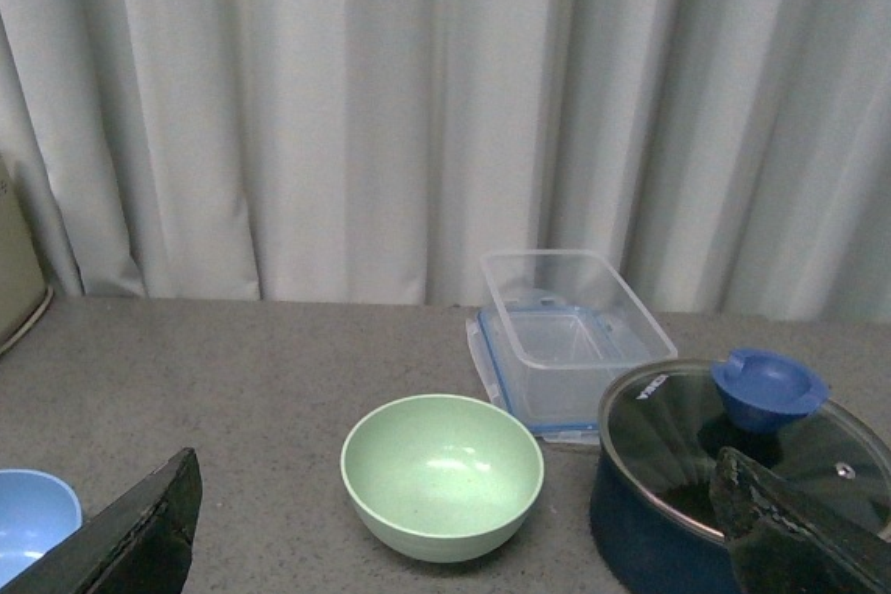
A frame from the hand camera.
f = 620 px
Query: Is the arm more likely to bump nearby things while moving the green bowl located at x=443, y=471 than while moving the blue bowl located at x=768, y=390?
Result: Yes
Query: If you need the longer item, which of the green bowl located at x=443, y=471 or the blue bowl located at x=768, y=390 should you not choose?
Result: The blue bowl
